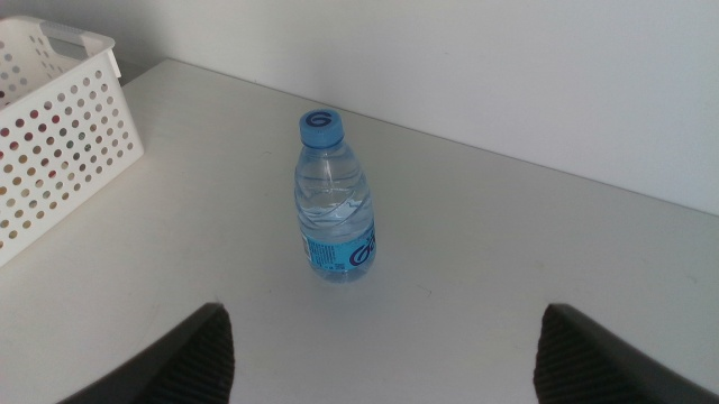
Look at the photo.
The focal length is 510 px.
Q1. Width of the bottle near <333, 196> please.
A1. 6.0cm

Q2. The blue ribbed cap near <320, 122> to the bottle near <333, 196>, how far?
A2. 6.0cm

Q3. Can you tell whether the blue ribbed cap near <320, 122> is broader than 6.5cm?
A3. no

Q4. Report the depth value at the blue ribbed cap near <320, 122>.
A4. 36.7cm

